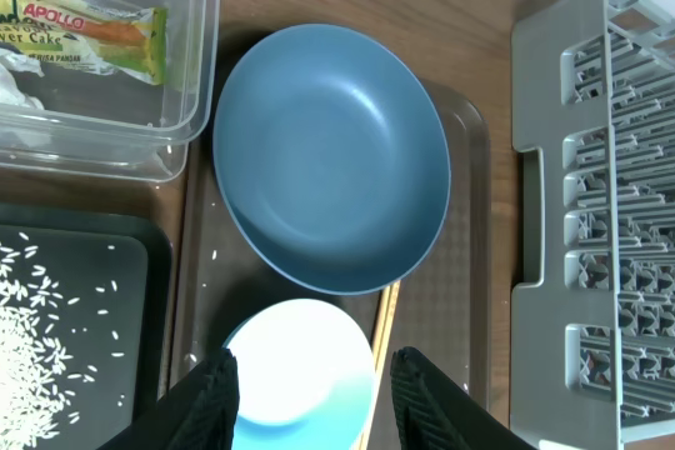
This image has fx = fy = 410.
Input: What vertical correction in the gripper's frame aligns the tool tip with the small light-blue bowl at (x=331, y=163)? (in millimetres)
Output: The gripper should go 32 millimetres down.
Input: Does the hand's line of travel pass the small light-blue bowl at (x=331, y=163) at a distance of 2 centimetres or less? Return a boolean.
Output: false
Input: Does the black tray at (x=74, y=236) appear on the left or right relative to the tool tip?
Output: Left, no doubt.
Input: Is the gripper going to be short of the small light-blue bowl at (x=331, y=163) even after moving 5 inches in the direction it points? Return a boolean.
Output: true
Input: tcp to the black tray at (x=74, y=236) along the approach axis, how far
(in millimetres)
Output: 155 millimetres forward.
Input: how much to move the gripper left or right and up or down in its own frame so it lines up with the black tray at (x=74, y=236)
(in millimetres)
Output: It's 150 millimetres left and 47 millimetres down.
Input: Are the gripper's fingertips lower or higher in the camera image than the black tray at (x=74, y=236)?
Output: In the camera image, the gripper's fingertips appear lower than the black tray at (x=74, y=236).
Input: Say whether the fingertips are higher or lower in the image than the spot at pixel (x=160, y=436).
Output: In the image, the fingertips appear higher than the spot at pixel (x=160, y=436).
